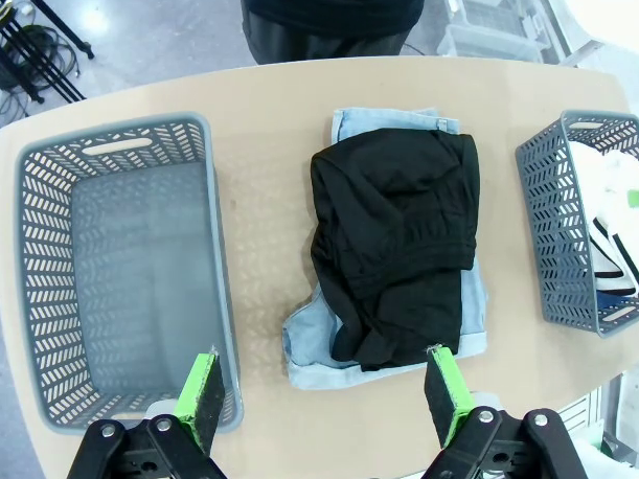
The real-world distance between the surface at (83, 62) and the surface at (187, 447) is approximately 1766 mm.
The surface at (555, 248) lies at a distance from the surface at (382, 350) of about 287 mm.
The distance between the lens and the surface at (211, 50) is 1370 mm.
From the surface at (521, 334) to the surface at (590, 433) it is 503 mm.
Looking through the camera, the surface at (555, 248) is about 457 mm away.
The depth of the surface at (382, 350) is 409 mm.
